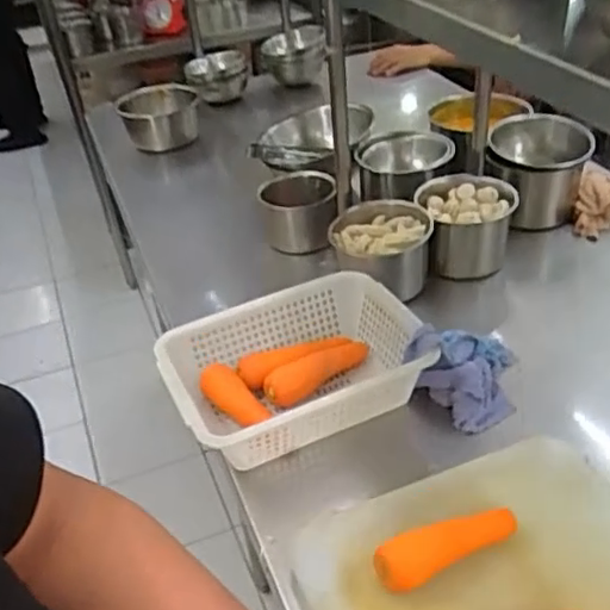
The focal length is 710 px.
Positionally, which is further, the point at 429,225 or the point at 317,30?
the point at 317,30

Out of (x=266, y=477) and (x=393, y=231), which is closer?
(x=266, y=477)

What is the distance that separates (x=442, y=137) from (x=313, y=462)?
68.2 centimetres

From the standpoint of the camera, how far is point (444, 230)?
1.08m

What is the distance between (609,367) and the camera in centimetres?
90.9

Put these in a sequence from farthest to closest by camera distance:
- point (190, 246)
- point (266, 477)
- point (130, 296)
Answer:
point (130, 296) > point (190, 246) > point (266, 477)

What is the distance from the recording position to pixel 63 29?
202.5 centimetres

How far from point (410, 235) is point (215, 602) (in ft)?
2.53

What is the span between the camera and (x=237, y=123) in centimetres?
179.4

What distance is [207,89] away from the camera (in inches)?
69.68

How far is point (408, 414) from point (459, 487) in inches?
5.62

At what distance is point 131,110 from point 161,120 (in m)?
0.07

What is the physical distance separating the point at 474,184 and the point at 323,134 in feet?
1.28

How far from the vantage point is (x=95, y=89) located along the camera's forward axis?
7.626 feet

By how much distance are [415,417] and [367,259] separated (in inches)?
10.33

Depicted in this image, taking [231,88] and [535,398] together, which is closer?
[535,398]

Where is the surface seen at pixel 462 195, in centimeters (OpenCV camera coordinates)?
(25.5, -17.0, 115.1)

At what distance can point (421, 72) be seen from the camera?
185.4cm

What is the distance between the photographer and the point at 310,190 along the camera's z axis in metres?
1.27

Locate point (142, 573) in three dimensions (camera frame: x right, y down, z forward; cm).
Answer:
(-9.0, 14.9, 38.0)

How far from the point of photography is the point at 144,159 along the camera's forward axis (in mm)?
1617

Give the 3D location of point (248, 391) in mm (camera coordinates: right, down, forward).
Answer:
(-72, 115, 913)

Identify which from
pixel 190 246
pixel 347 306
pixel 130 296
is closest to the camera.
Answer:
pixel 347 306
